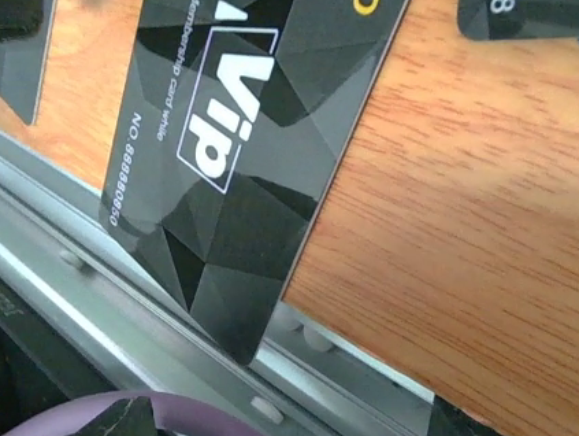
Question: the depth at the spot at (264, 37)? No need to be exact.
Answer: 9 cm from the camera.

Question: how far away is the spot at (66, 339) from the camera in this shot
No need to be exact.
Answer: 14 cm or so.

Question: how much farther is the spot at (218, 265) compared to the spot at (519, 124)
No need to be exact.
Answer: 4 cm.

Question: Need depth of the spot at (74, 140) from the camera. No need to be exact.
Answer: I'd say 13 cm.

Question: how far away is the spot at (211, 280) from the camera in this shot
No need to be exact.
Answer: Somewhere near 10 cm.

